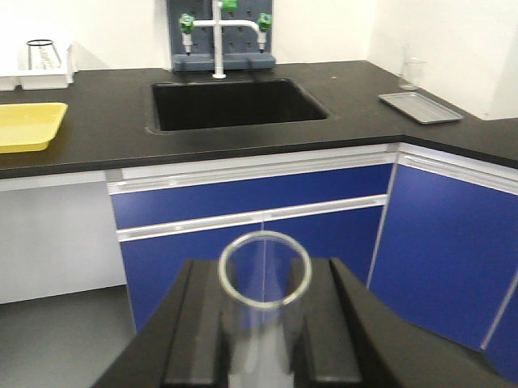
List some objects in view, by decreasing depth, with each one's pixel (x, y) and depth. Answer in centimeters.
- black sink: [177, 107]; 144.2 cm
- clear glass: [411, 75]; 142.1 cm
- clear glass: [43, 54]; 133.5 cm
- white dish rack: [61, 78]; 130.2 cm
- blue cabinet: [350, 236]; 128.6 cm
- silver metal tray: [422, 109]; 124.7 cm
- blue cabinet: [447, 261]; 123.1 cm
- white faucet: [186, 22]; 118.8 cm
- blue cabinet: [151, 265]; 111.8 cm
- yellow tray: [23, 127]; 105.4 cm
- clear glass: [264, 276]; 10.6 cm

